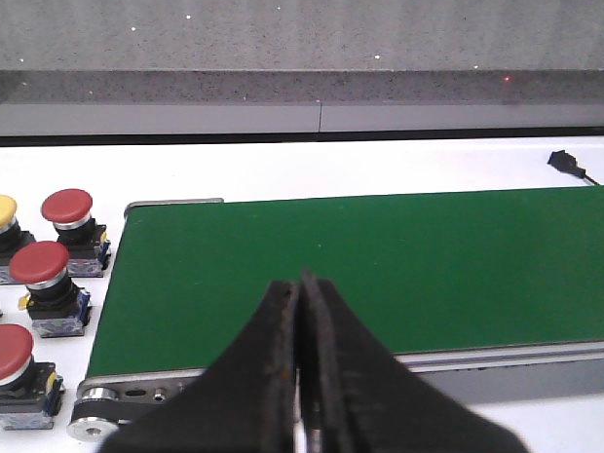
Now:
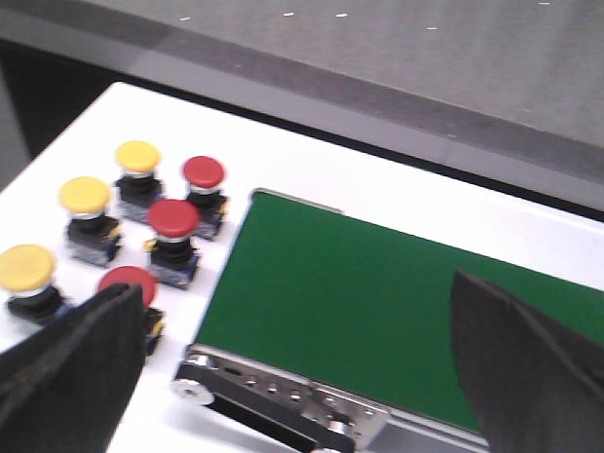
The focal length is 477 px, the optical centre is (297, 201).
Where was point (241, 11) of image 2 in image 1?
[78, 39]
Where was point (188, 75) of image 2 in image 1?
[42, 118]
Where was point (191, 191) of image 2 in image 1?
[57, 230]
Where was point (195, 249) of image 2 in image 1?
[82, 289]
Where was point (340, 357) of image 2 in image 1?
hidden
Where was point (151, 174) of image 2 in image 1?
[11, 227]
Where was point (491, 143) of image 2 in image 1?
[358, 97]
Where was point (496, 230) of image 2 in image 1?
[387, 176]
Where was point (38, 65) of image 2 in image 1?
out of view
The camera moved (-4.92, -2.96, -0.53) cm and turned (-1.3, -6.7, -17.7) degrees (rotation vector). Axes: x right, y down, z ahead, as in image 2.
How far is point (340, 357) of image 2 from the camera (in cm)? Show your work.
In image 1: hidden, so can't triangulate
Depth ≈ 30.8 cm
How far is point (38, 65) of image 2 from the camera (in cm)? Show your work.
In image 1: out of view, so can't triangulate
Depth ≈ 63.6 cm
